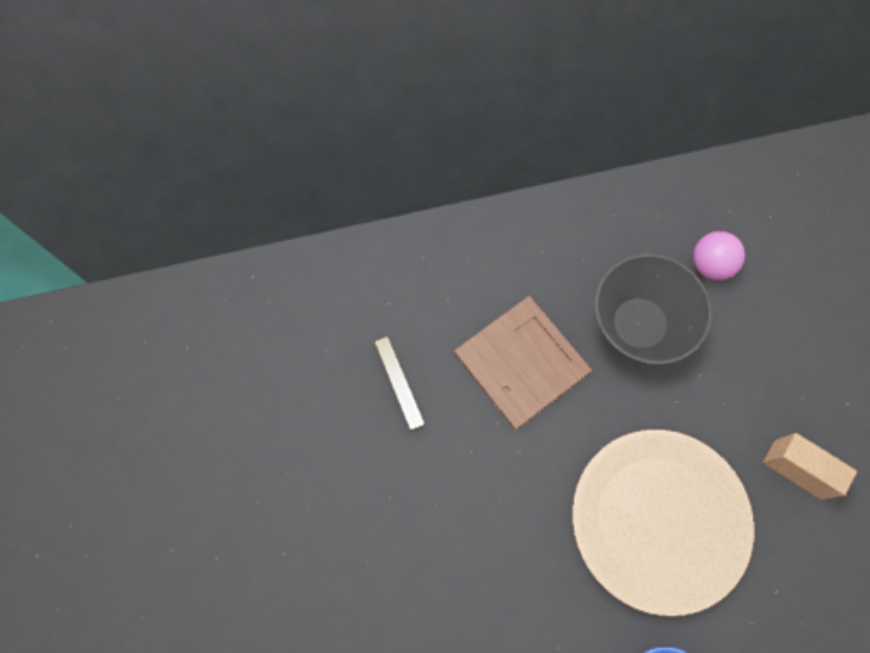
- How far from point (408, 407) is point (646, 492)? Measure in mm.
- 210 mm.
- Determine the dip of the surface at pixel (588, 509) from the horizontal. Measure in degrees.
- 28 deg.
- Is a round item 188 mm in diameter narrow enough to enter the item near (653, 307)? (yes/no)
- No.
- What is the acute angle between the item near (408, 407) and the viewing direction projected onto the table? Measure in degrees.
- 22 deg.
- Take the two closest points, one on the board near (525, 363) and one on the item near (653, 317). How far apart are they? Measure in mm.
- 31 mm.
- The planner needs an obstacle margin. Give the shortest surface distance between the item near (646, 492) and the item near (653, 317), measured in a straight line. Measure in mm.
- 59 mm.
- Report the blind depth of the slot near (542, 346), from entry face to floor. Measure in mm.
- 4 mm.
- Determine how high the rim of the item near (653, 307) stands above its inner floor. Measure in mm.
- 41 mm.
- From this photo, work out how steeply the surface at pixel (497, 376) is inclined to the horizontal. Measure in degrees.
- 1 deg.
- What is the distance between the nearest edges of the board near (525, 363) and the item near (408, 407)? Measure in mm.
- 50 mm.
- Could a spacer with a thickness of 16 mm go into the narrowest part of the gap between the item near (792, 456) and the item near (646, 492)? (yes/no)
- Yes.
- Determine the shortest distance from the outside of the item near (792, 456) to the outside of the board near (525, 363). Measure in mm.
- 161 mm.
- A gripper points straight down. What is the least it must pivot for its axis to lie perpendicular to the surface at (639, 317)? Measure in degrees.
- 0 deg.
